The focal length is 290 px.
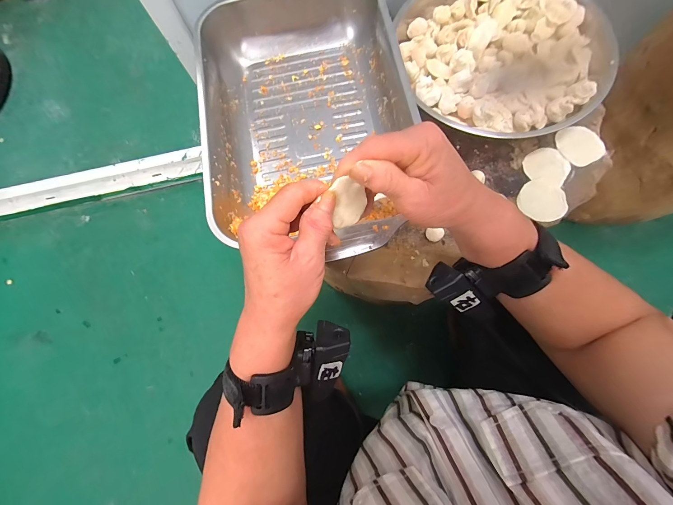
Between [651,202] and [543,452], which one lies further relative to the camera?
[651,202]

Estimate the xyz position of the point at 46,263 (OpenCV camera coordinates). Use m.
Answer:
(-0.800, 0.029, 0.794)

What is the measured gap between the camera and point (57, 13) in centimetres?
103.1

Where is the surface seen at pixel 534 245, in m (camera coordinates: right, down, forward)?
(0.153, -0.005, 0.223)

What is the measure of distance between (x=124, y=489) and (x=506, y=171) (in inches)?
39.57

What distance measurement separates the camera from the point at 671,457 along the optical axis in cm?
16.2

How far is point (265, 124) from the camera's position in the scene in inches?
15.96

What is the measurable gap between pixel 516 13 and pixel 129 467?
3.747ft

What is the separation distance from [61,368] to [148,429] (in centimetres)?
27.3

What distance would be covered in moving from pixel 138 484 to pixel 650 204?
130.4cm

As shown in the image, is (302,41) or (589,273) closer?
(589,273)

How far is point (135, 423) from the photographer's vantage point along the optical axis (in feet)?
2.26

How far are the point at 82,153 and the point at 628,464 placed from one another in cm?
124.9

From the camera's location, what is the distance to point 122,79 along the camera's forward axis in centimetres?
93.6

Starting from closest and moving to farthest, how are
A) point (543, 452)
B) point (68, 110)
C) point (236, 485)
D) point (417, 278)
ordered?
point (543, 452), point (236, 485), point (417, 278), point (68, 110)

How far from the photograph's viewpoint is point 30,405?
70.9 centimetres

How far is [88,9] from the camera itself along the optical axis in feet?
3.34

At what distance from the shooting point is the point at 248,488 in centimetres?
21.5

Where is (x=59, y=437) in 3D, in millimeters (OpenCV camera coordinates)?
(-653, 438, 679)

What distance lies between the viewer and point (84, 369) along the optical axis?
712mm

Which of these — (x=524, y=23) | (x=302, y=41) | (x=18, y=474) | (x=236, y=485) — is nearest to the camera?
(x=236, y=485)

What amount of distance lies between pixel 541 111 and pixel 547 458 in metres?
0.37

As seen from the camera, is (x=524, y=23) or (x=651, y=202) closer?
(x=524, y=23)
